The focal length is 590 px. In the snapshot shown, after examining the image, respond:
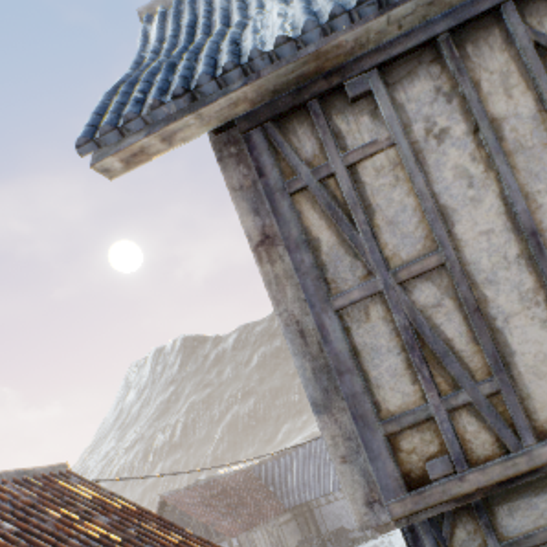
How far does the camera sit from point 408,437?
3638mm

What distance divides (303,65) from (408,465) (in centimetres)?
268

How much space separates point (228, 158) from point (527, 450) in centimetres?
291

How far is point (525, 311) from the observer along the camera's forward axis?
357 centimetres

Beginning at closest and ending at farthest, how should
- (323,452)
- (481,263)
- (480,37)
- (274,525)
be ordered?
(481,263)
(480,37)
(274,525)
(323,452)

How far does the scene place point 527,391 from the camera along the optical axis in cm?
345

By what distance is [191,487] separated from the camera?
29.8 metres

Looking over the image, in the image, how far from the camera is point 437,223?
3.85 metres

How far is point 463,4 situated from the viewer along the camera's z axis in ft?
13.5

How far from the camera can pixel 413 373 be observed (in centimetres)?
372

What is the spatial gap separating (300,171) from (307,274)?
73 centimetres

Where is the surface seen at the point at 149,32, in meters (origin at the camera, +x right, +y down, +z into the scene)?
(-1.21, -2.43, 6.92)

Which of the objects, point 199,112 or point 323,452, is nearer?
point 199,112

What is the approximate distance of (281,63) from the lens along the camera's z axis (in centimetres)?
410

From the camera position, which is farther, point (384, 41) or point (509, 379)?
point (384, 41)

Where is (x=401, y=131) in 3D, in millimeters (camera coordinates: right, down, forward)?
(883, -929, 4069)

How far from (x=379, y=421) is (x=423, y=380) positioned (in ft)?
1.30

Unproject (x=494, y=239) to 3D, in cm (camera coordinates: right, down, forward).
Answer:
(145, -21, 374)

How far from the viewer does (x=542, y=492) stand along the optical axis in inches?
149

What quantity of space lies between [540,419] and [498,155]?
1.73m

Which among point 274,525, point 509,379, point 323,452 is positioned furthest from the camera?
point 323,452

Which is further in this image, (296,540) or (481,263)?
(296,540)

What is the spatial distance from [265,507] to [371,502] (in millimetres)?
28287
